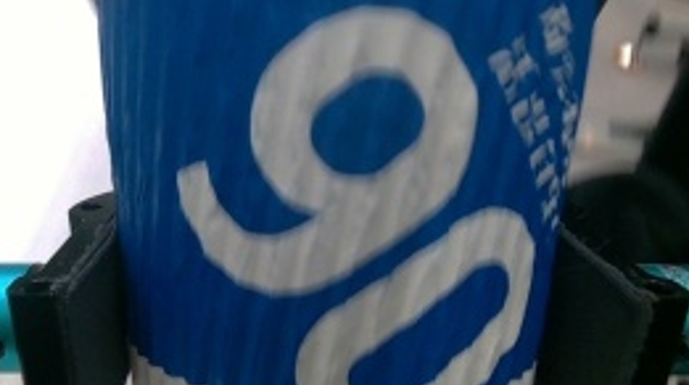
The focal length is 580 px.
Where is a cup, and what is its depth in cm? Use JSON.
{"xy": [344, 43], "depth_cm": 5.9}
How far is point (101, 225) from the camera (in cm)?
8.8
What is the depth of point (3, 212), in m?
0.249
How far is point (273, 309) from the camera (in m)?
0.069
